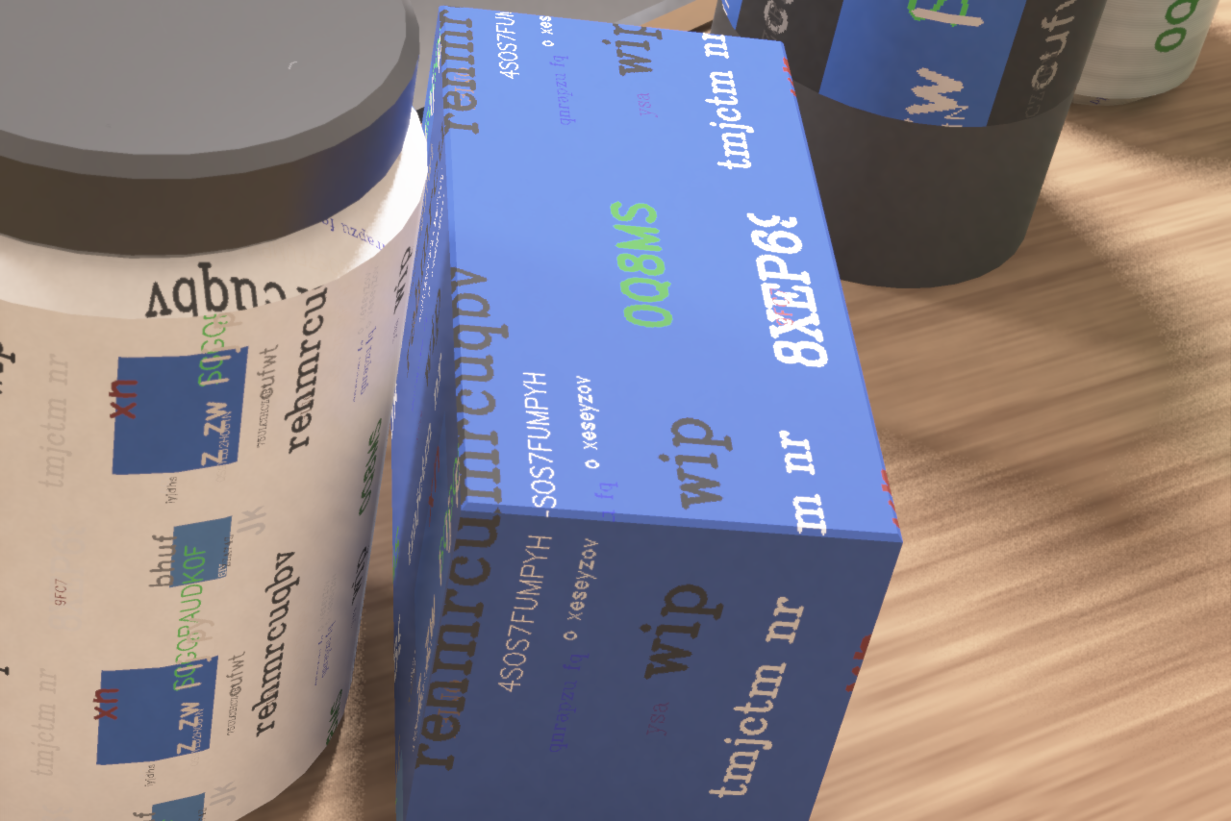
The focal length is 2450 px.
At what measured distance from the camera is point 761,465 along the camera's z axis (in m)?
0.33

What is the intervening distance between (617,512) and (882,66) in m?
0.17

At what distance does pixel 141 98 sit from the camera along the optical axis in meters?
0.29

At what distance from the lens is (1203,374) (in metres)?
0.50

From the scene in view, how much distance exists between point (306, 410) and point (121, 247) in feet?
0.12

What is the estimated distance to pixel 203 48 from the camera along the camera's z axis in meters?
0.30

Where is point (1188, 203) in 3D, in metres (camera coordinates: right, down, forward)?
(0.127, -0.046, 0.544)

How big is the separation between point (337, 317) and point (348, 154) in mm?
22

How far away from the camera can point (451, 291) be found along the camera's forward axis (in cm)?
35.2

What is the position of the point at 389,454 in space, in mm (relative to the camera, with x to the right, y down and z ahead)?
(-40, 8, 435)

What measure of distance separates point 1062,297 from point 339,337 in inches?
9.31

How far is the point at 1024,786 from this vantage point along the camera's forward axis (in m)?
0.40

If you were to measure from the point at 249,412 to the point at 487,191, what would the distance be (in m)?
0.08

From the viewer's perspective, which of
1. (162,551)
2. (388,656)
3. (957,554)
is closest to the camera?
(162,551)

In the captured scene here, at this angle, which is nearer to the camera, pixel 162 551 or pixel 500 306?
pixel 162 551

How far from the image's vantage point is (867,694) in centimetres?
41.0

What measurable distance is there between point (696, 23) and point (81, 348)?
29.4 cm

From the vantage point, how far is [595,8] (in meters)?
0.54

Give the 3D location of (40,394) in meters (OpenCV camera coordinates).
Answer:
(-0.069, -0.002, 0.296)

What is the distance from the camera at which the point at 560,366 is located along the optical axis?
342 millimetres

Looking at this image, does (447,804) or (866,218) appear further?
(866,218)

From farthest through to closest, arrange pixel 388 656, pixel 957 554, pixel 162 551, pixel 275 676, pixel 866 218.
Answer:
pixel 866 218, pixel 957 554, pixel 388 656, pixel 275 676, pixel 162 551

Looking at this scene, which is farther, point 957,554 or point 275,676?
point 957,554
